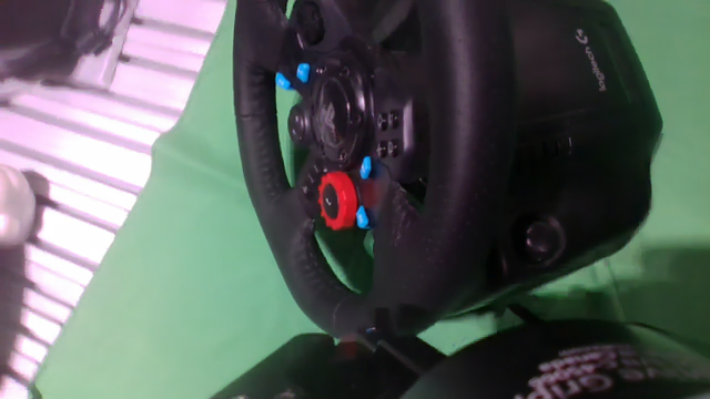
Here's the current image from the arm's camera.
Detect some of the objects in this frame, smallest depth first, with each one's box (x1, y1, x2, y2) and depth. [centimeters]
white round object: [0, 165, 36, 247], 53.0 cm
black plastic object: [0, 0, 126, 81], 55.7 cm

